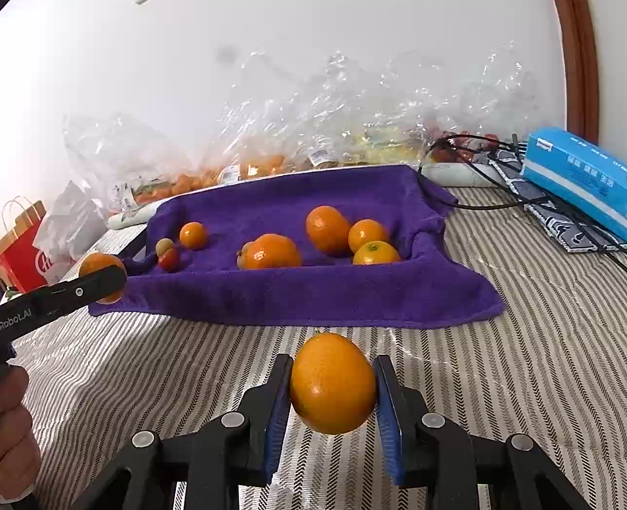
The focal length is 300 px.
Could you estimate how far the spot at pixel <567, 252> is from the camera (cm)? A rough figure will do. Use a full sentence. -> The spot at pixel <567, 252> has a depth from the camera of 20 centimetres.
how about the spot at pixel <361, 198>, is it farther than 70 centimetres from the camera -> no
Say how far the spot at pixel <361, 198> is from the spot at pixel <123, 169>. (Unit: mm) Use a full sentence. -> The direct distance between the spot at pixel <361, 198> and the spot at pixel <123, 169> works out to 429 millimetres.
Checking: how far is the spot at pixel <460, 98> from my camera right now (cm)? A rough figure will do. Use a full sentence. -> The camera sees the spot at pixel <460, 98> at a depth of 37 centimetres.
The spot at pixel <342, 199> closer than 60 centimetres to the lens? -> yes
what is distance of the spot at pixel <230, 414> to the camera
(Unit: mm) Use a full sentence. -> The range from the camera to the spot at pixel <230, 414> is 75 millimetres.
